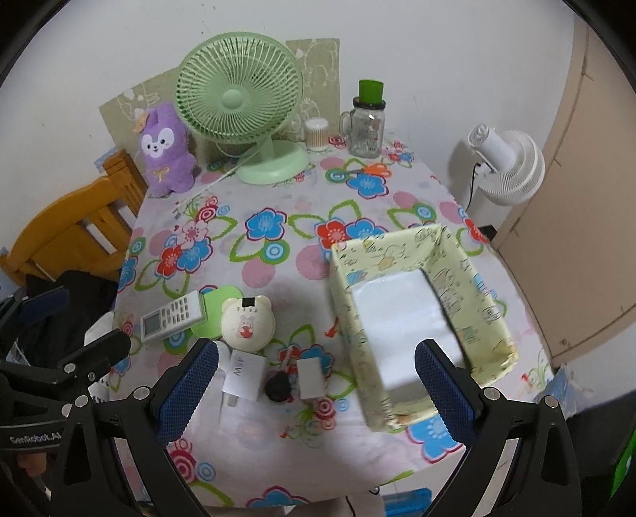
Does the camera see the charger at column 245, row 374 at a greater distance than the box at column 357, row 318? Return JSON.
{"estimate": true}
Checking: how far is the surface at column 347, row 179 from my camera right now? Answer in meters. Return JSON.
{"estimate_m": 0.486}
Quick one: the surface at column 286, row 356 or the surface at column 200, row 232, which is farther out from the camera? Return JSON.
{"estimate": "surface at column 200, row 232"}
What's the range from the camera to the green fan at column 237, row 96? Answer in meters. Return JSON.
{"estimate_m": 0.284}
I'm wondering how far the box at column 357, row 318 is from the green fan at column 237, row 96. Answer in meters. Return JSON.
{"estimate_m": 0.349}
The surface at column 499, row 265 or the surface at column 396, row 70: which one is farther away from the camera? Return JSON.
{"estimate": "surface at column 396, row 70"}
What is the distance between the camera and the surface at column 179, row 233? Answer in meters. Return JSON.
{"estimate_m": 0.430}
